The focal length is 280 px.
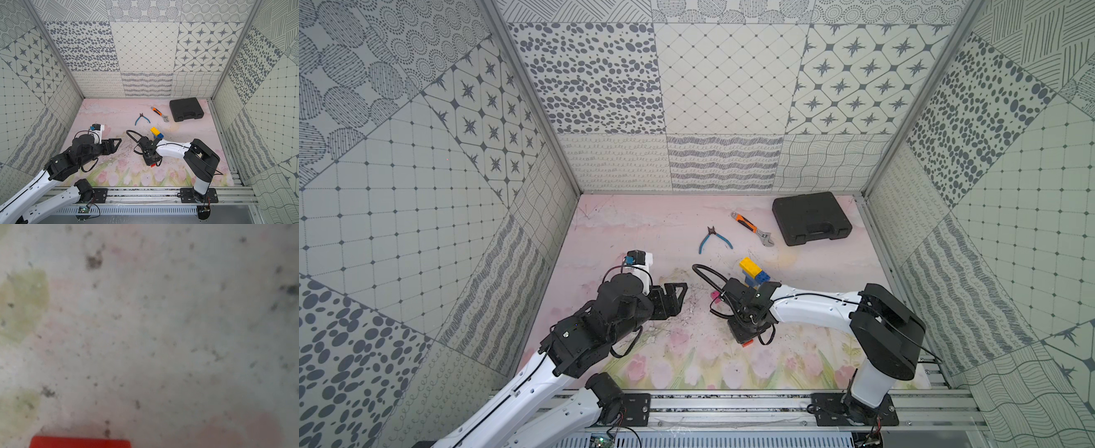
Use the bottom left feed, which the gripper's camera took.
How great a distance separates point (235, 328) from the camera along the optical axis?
83 millimetres

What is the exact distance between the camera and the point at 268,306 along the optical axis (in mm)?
83

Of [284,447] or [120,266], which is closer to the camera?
[120,266]

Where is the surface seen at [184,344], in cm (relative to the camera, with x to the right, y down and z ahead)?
(0.9, 0.2, 8.2)

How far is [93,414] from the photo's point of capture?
0.270 ft

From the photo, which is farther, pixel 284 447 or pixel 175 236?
pixel 284 447

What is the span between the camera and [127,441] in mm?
86

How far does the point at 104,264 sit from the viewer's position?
0.239ft

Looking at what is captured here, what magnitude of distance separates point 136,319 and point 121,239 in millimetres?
19

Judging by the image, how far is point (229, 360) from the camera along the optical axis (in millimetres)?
85

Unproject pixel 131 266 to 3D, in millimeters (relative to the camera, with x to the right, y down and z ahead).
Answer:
(-5, -17, 74)

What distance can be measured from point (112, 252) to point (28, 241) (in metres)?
0.022

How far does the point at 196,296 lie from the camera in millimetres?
79

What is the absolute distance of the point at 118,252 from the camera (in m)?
0.073

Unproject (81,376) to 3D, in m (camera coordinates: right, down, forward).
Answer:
(-0.020, 0.011, 0.079)

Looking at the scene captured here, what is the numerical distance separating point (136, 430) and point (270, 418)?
39 mm

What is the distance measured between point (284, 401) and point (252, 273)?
0.120ft

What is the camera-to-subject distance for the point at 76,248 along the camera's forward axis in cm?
7.0

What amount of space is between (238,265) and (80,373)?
0.048m

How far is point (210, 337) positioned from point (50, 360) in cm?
4.5

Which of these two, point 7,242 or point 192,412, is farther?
point 192,412
